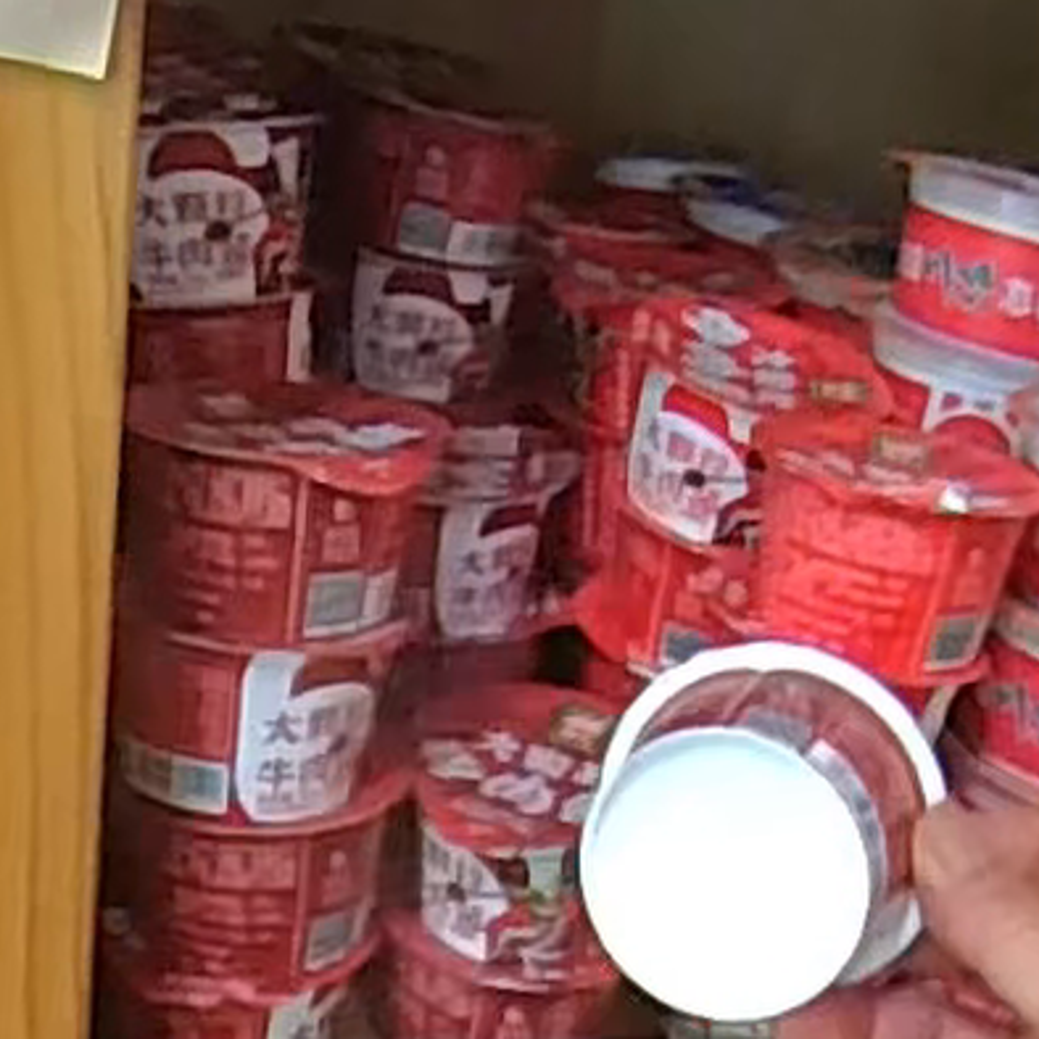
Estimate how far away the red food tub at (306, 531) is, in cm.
41.6
